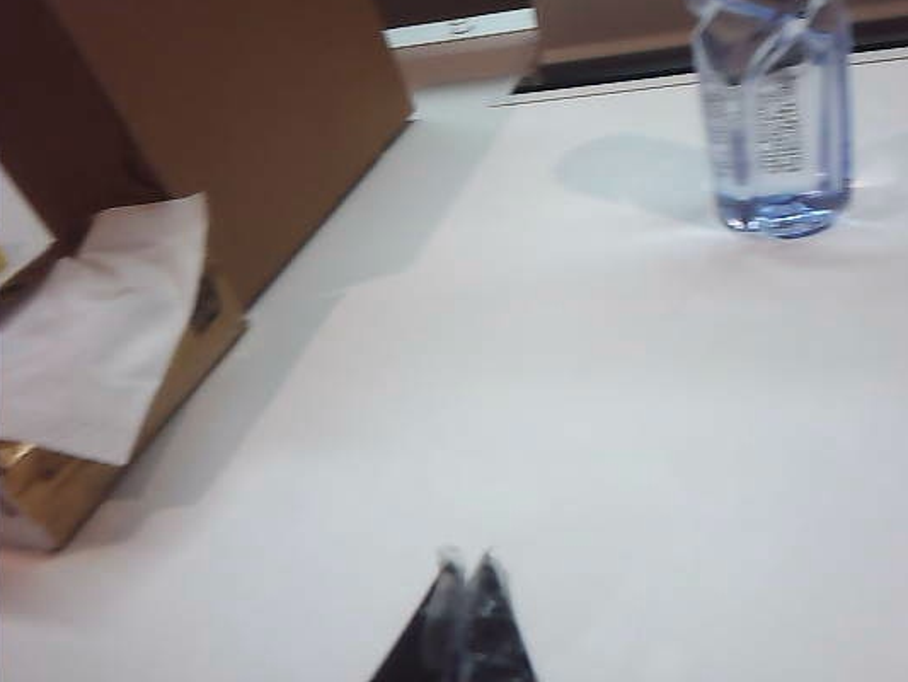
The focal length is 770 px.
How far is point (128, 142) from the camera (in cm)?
34.4
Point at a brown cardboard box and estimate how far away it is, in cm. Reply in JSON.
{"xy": [186, 52], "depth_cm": 37.0}
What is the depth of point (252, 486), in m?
0.30
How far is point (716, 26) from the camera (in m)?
0.31
